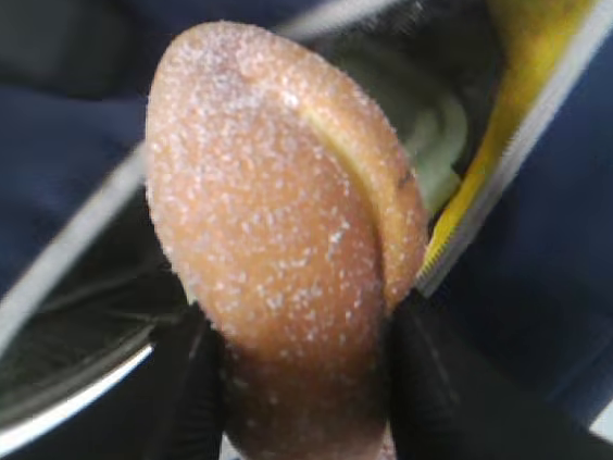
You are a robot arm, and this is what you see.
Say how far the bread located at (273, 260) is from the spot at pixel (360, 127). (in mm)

roughly 28 millimetres

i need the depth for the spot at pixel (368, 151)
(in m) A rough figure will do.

roughly 0.09 metres

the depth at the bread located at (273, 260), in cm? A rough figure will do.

roughly 9 centimetres

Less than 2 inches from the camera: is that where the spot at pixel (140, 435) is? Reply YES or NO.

NO

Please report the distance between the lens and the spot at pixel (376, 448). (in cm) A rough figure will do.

roughly 11 centimetres

